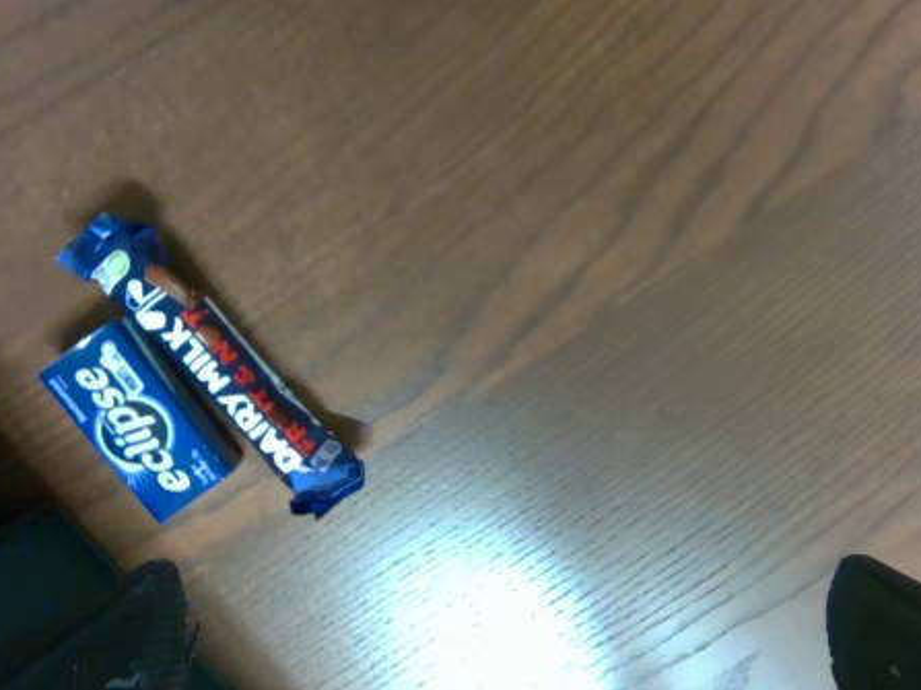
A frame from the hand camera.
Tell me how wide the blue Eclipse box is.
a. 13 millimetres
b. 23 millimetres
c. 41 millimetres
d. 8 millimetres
c. 41 millimetres
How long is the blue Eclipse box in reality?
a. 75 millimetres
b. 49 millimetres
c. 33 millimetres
a. 75 millimetres
